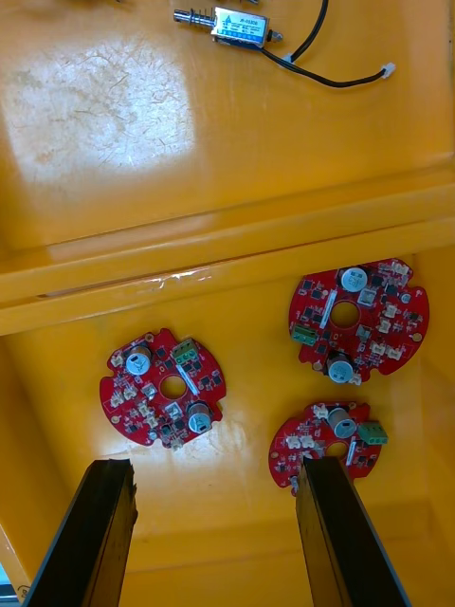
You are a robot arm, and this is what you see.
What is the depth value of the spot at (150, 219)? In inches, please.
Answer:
9.8in
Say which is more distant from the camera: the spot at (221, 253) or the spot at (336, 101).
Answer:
The spot at (336, 101)
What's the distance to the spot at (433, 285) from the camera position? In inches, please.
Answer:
9.3in
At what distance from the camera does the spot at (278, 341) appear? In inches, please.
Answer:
10.7in
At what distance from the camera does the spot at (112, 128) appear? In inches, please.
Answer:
9.1in
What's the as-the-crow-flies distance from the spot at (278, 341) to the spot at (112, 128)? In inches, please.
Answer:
7.1in
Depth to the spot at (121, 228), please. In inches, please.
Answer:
9.9in
